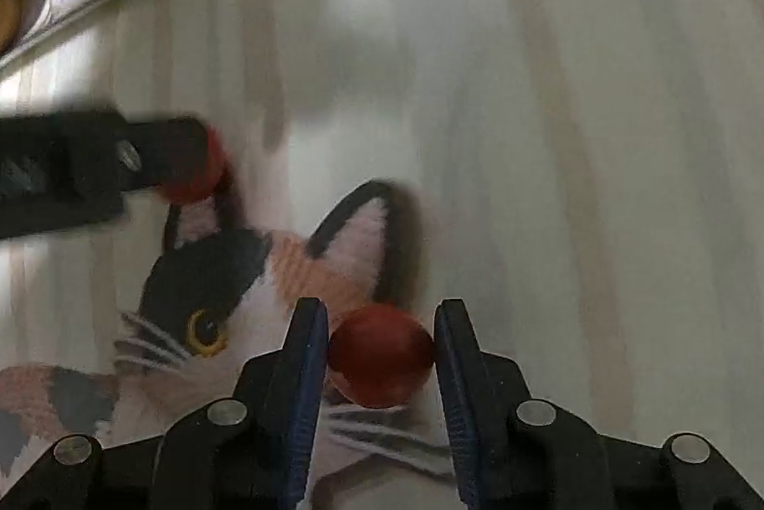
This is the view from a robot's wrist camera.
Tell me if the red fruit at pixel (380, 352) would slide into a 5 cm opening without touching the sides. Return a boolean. True
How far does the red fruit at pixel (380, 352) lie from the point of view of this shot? About 0.116 m
